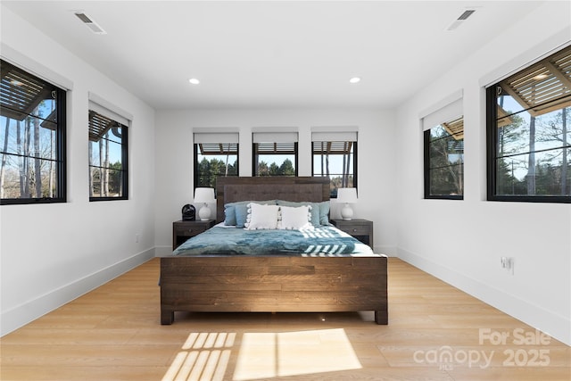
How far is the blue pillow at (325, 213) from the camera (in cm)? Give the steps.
Endpoints: (324, 201), (324, 225)
Actual span ≈ 33.2 cm
Span in the image = 225 − 201 = 24 px
Focal length ≈ 310 px
Distance from the camera = focal length × actual span / span in the image = 310 × 33.2 / 24 = 428.8 cm
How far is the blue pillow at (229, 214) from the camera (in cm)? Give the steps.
Endpoints: (230, 203), (230, 226)
Actual span ≈ 29.9 cm
Span in the image = 226 − 203 = 23 px
Distance from the camera = focal length × actual span / span in the image = 310 × 29.9 / 23 = 403.0 cm
